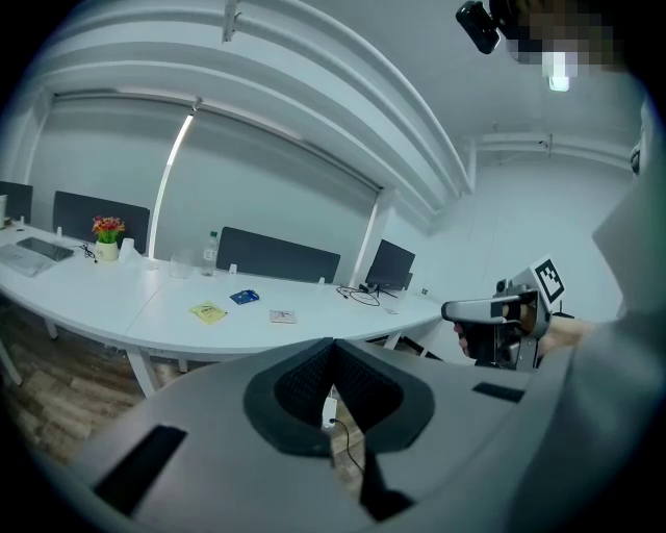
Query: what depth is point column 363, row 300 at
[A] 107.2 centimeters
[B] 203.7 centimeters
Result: [A]
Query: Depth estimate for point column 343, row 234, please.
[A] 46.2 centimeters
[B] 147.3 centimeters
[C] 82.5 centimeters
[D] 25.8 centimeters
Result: [B]
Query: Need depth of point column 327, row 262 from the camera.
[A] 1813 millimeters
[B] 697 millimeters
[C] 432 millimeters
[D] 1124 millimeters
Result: [D]
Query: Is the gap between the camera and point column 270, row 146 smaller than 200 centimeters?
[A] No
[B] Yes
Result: [B]
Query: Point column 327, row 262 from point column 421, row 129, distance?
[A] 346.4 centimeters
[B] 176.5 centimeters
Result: [B]
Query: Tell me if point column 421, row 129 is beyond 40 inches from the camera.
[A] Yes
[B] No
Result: [A]
